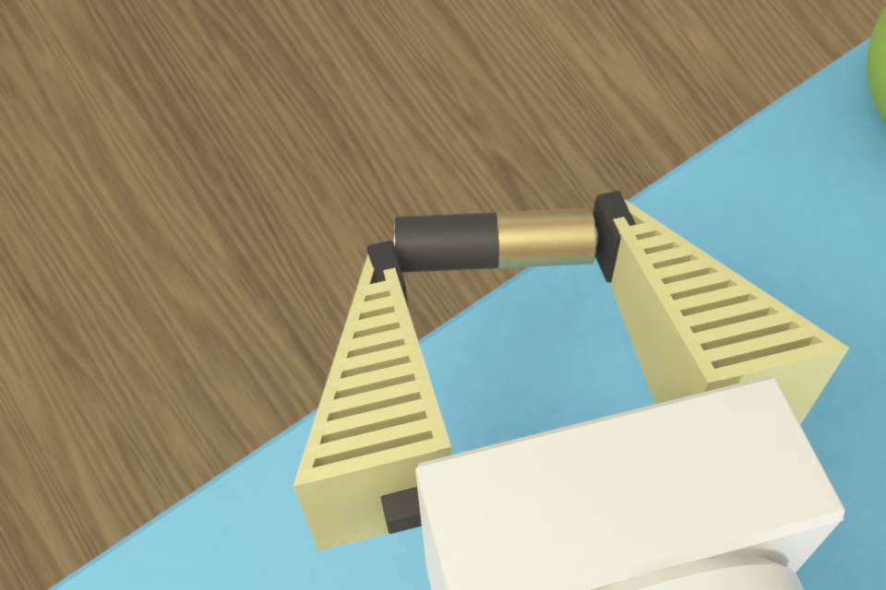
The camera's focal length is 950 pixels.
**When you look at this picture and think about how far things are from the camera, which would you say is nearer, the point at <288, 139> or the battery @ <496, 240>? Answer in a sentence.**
Of the battery @ <496, 240> and the point at <288, 139>, the one nearer the lens is the battery @ <496, 240>.

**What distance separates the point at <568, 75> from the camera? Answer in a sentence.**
Measured from the camera, the point at <568, 75> is 129 centimetres away.

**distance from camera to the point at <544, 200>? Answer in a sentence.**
Along the camera's viewing axis, the point at <544, 200> is 125 centimetres out.

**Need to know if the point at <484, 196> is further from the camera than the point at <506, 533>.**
yes

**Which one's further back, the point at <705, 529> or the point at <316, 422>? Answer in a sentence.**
Depth comparison of the point at <705, 529> and the point at <316, 422>: the farther is the point at <316, 422>.

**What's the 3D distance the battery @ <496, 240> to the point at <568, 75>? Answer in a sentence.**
The direct distance between the battery @ <496, 240> and the point at <568, 75> works out to 111 centimetres.

